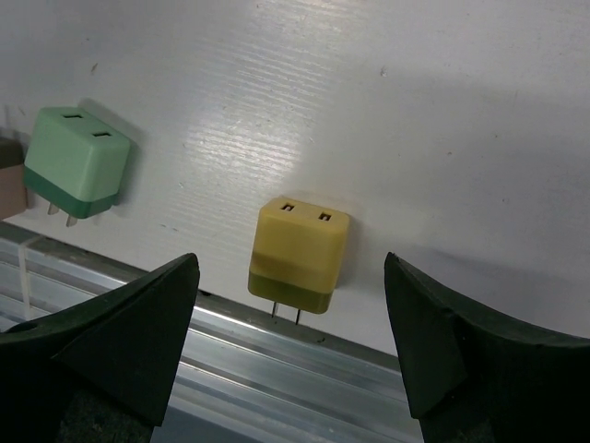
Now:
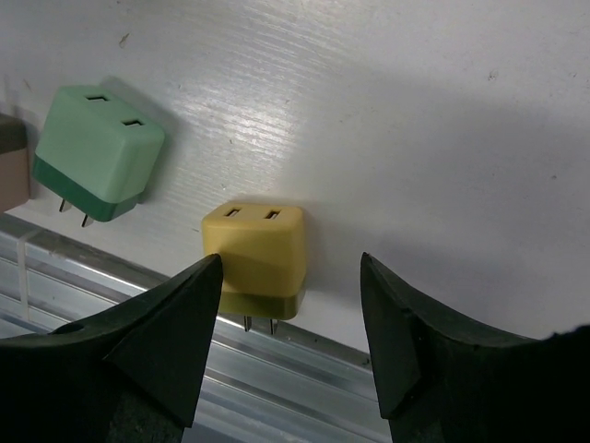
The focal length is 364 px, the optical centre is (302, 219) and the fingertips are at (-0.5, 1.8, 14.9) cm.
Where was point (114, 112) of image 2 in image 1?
[86, 126]
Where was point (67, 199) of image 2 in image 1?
[52, 202]
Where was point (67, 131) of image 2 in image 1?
[47, 143]
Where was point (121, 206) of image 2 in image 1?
[95, 205]
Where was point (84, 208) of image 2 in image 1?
[65, 207]
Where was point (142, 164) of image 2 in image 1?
[111, 168]
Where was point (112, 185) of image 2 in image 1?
[85, 186]
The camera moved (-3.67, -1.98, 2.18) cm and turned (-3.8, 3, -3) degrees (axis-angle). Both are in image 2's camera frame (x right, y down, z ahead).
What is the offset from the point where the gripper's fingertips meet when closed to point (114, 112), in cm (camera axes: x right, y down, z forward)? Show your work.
Match in image 1: (86, 126)
Lens distortion: small
Without the rotation = (86, 126) rotated by (3.8, -3, 3) degrees = (61, 84)
Disparity in x = 61 - 114 = -53 px
Pixels from centre = 61 - 302 = -241 px
Depth = (focal length * move right - pixels from centre * move ahead) / disparity = (364 * (-3.67) - (-241) * 2.18) / (-53) = (-1335.88 - (-525.38)) / (-53) = -810.5 / (-53) = 15.3 cm
Right of the camera = (x - centre x) * depth / focal length = (114 - 302) * 15.3 / 364 = -7.9 cm
Down from the camera = (y - centre y) * depth / focal length = (112 - 219) * 15.3 / 364 = -4.5 cm
From the fingertips = (right, down, depth) - fingertips = (-7.9, -4.5, 15.3) - (-0.5, 1.8, 14.9) = (-7.4, -6.3, 0.4) cm
Between the fingers? no
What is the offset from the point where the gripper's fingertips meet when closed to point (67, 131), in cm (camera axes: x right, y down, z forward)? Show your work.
Match in image 1: (47, 143)
Lens distortion: small
Without the rotation = (47, 143) rotated by (3.8, -3, 3) degrees = (18, 99)
Disparity in x = 18 - 67 = -49 px
Pixels from centre = 18 - 302 = -284 px
Depth = (focal length * move right - pixels from centre * move ahead) / disparity = (364 * (-3.67) - (-284) * 2.18) / (-49) = (-1335.88 - (-619.12)) / (-49) = -716.76 / (-49) = 14.6 cm
Right of the camera = (x - centre x) * depth / focal length = (67 - 302) * 14.6 / 364 = -9.4 cm
Down from the camera = (y - centre y) * depth / focal length = (131 - 219) * 14.6 / 364 = -3.5 cm
From the fingertips = (right, down, depth) - fingertips = (-9.4, -3.5, 14.6) - (-0.5, 1.8, 14.9) = (-8.9, -5.3, -0.3) cm
Between the fingers? no
